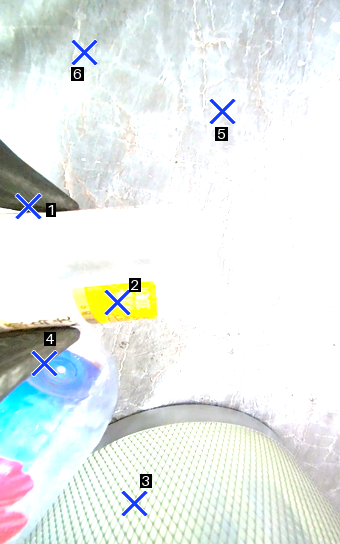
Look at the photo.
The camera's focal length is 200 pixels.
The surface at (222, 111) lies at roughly 12.2 cm from the camera.
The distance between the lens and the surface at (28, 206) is 8.4 cm.
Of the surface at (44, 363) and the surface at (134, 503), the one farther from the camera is the surface at (134, 503).
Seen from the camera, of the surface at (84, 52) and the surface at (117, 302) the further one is the surface at (84, 52).
